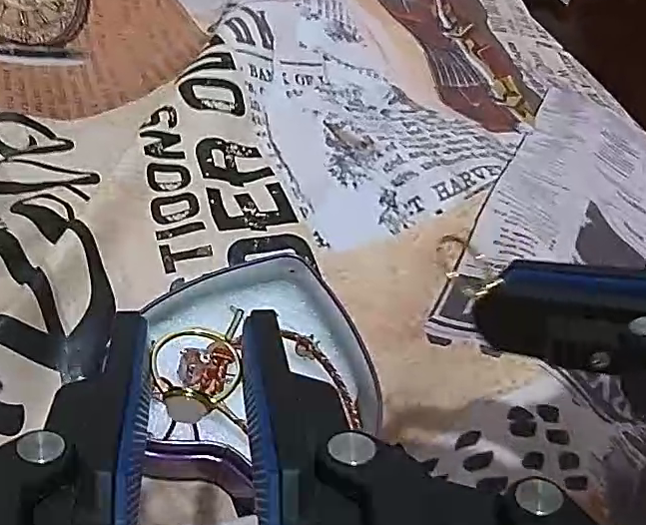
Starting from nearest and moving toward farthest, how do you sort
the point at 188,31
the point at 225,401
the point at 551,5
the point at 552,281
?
the point at 552,281 < the point at 225,401 < the point at 188,31 < the point at 551,5

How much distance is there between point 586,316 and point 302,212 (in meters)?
0.183

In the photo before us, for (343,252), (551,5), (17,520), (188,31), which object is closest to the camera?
(17,520)

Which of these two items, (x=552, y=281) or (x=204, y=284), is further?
(x=204, y=284)

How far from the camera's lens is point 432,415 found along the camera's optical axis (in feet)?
0.756

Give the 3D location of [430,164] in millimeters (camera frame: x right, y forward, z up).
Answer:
(58, 322, 51)

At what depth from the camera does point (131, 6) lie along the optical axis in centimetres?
48.1

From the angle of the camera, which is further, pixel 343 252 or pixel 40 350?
pixel 343 252

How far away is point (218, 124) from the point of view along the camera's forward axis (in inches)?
12.45

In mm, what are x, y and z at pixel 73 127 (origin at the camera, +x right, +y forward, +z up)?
(-167, 382, 90)

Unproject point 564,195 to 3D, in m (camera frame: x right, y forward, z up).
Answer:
(0.140, 0.333, 0.034)

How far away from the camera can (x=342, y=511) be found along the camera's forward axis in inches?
3.02

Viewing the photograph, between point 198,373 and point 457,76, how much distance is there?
351 mm

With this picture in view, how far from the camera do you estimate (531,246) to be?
0.278m

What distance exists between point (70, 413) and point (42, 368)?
145 millimetres

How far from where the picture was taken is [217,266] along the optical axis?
269mm

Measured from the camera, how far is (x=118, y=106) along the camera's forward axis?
41.4cm

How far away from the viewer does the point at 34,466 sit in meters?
0.073

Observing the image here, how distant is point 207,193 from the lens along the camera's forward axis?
0.944ft

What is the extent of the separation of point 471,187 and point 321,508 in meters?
0.256

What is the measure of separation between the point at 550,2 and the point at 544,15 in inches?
2.39

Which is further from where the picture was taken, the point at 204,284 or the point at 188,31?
the point at 188,31

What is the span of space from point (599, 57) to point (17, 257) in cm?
217.9
